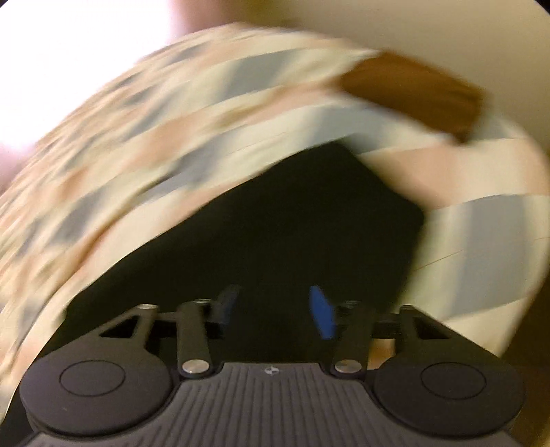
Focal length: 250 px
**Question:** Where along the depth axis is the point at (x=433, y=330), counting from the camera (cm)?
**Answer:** approx. 7.1 cm

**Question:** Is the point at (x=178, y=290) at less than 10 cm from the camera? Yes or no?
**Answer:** no

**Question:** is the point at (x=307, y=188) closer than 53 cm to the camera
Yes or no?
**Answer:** yes

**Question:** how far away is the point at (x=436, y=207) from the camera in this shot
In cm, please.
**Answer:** approx. 24.3 cm

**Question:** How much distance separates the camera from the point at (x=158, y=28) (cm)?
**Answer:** approx. 117.9 cm

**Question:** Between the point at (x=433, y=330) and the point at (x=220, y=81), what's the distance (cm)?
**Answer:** approx. 56.2 cm

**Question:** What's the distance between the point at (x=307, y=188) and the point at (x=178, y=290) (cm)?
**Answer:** approx. 16.4 cm

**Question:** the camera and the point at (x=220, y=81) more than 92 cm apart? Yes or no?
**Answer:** no

